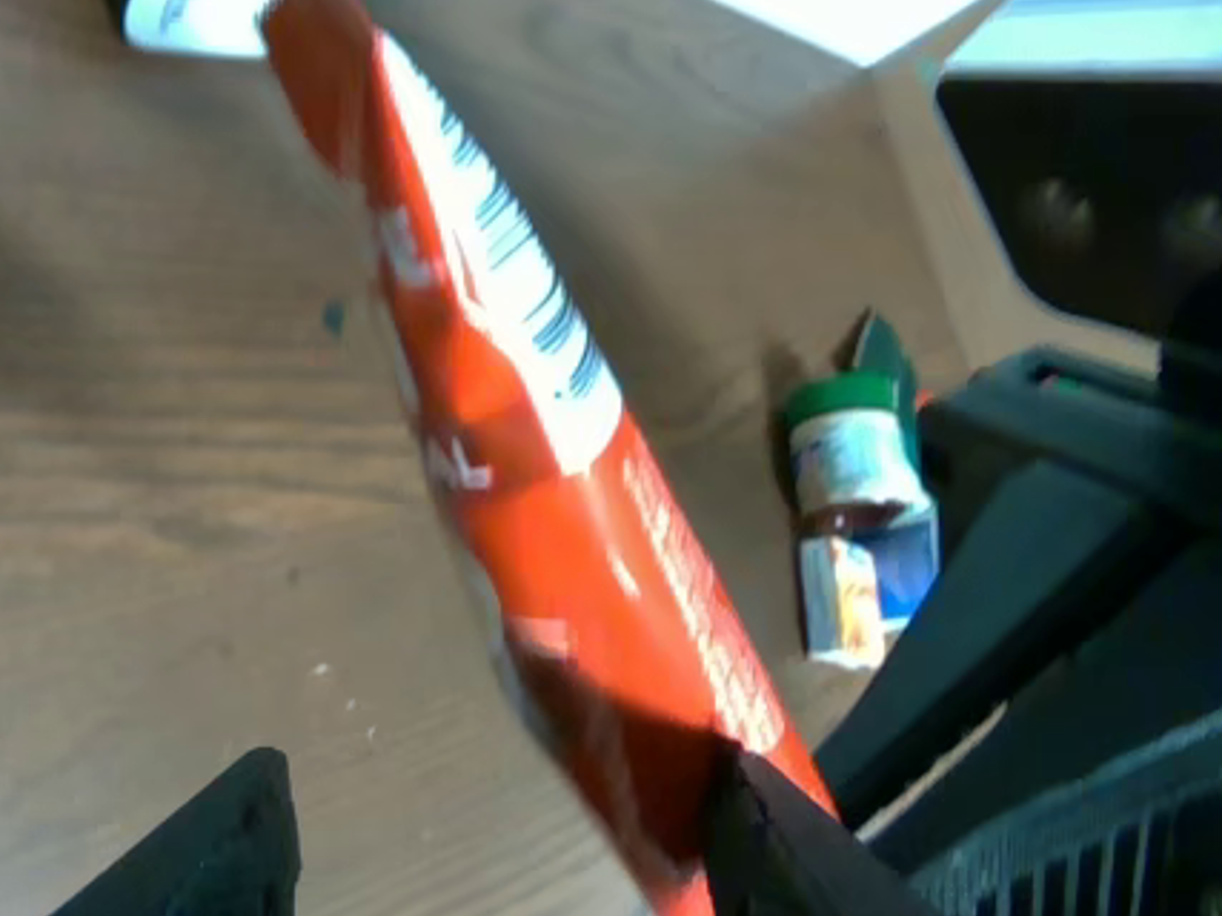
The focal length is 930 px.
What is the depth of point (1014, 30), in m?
0.10
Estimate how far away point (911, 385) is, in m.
0.76
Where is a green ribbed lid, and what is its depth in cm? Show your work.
Position in the image: (859, 387)
Endpoints: (781, 406), (897, 387)
Size in the image = √((897 − 781)² + (406 − 387)²) = 118 px
Physical size ≈ 7.2 cm
Depth = focal length × physical size ÷ size in the image = 930 × 7.2 ÷ 118 = 56.7 cm
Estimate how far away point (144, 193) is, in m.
0.34
